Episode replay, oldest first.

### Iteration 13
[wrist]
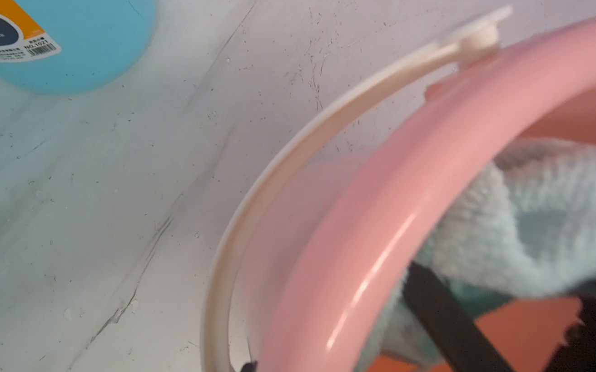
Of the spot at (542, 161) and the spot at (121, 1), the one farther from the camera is the spot at (121, 1).
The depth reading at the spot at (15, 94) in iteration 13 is 283 millimetres.

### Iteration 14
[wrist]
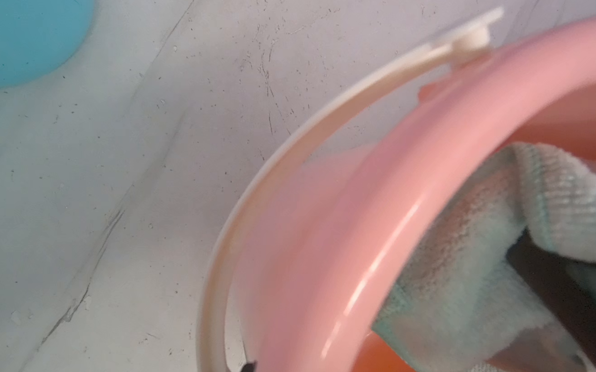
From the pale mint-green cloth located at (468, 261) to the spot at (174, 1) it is 346 millimetres.
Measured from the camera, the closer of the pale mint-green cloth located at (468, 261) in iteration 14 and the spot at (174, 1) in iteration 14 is the pale mint-green cloth located at (468, 261) in iteration 14.

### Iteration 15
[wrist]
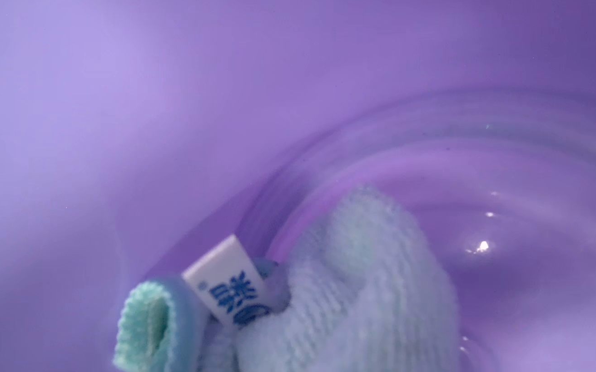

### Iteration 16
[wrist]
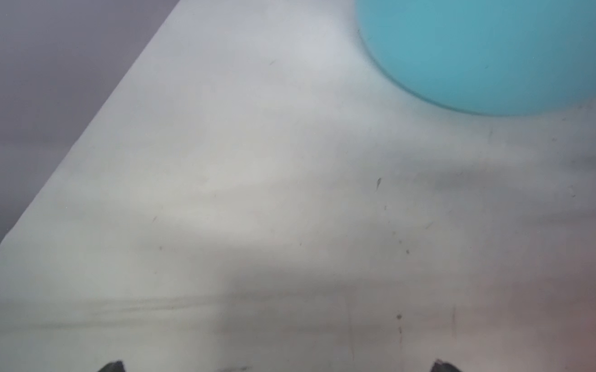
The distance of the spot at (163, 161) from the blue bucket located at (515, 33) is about 187 millimetres.
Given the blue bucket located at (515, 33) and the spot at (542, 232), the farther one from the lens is the spot at (542, 232).
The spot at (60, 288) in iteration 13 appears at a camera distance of 250 millimetres.
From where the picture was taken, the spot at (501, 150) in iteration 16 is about 173 millimetres away.
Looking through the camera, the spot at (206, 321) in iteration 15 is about 73 millimetres away.
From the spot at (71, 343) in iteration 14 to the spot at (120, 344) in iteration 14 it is 38 millimetres.
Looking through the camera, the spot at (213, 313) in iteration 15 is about 71 millimetres away.
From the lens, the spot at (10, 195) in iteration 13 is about 262 millimetres away.
